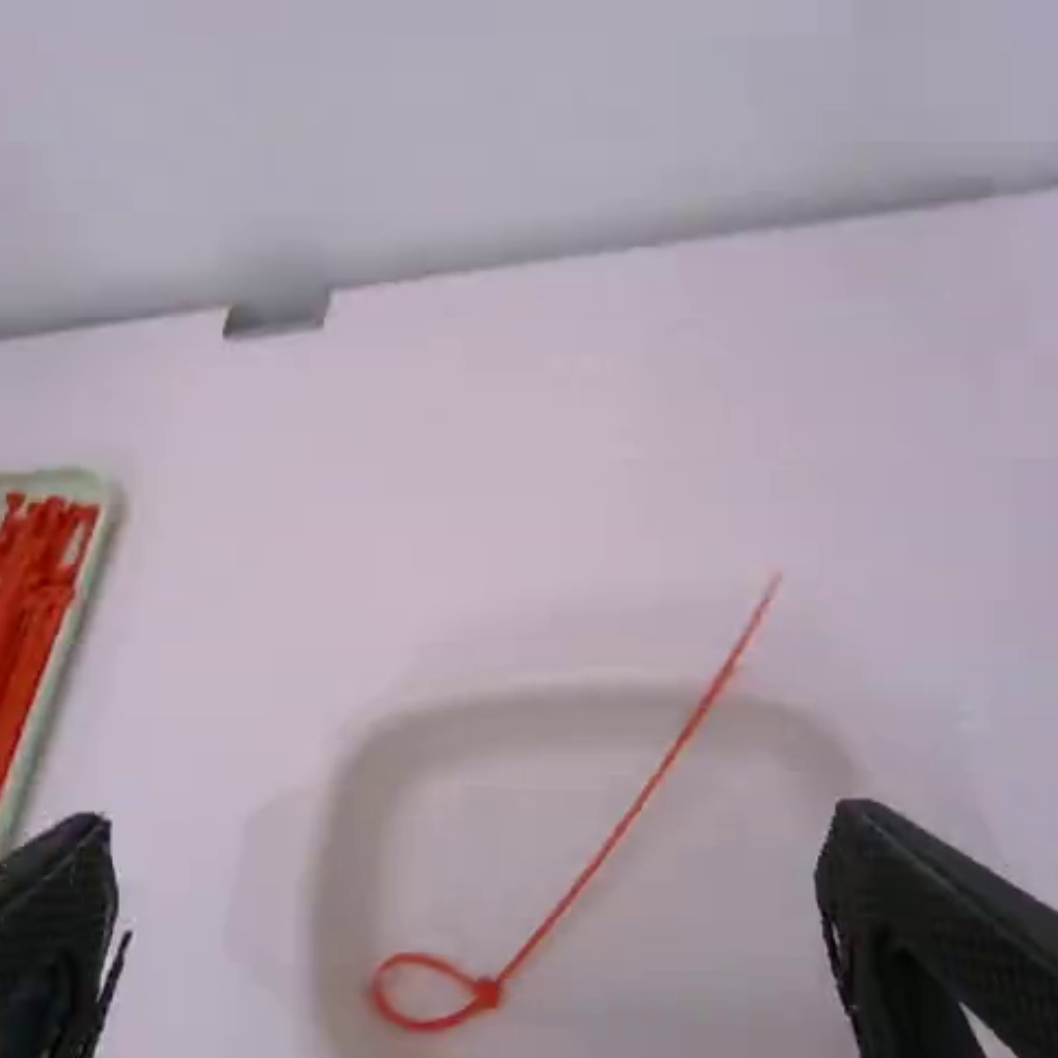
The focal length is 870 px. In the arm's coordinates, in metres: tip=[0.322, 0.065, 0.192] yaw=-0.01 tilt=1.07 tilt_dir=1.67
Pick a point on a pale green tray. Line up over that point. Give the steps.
Pale green tray: pixel (84, 494)
Spot straight below the gripper: (621, 1037)
Gap right in the picture ≈ -0.260 m
Gap up in the picture ≈ 0.259 m
Picture right, in the arm's axes = (cos(yaw), sin(yaw)) = (cos(-0.01), sin(-0.01)) = (1.000, -0.010)
Picture up, in the arm's axes = (-sin(yaw), cos(yaw)) = (0.010, 1.000)
Move = gap right · picture right + gap up · picture up = -0.260 · (1.000, -0.010) + 0.259 · (0.010, 1.000) = (-0.257, 0.262) m
Goal = tip + move = (0.322, 0.065) + (-0.257, 0.262) = (0.065, 0.327) m
Distance to move = √((-0.257)² + 0.262²) = 0.367 m
Already lined up (within 0.02 m)? 0.367 ≥ 0.02, so no
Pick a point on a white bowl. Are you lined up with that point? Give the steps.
White bowl: pixel (419, 770)
Spot straight below the gripper: (621, 1037)
Gap right in the picture ≈ -0.068 m
Gap up in the picture ≈ 0.092 m
Picture right, in the arm's axes = (cos(yaw), sin(yaw)) = (cos(-0.01), sin(-0.01)) = (1.000, -0.010)
Picture up, in the arm's axes = (-sin(yaw), cos(yaw)) = (0.010, 1.000)
Move = gap right · picture right + gap up · picture up = -0.068 · (1.000, -0.010) + 0.092 · (0.010, 1.000) = (-0.067, 0.093) m
Goal = tip + move = (0.322, 0.065) + (-0.067, 0.093) = (0.255, 0.158) m
Distance to move = √((-0.067)² + 0.093²) = 0.115 m
Lined up (within 0.02 m)? 0.115 ≥ 0.02, so no
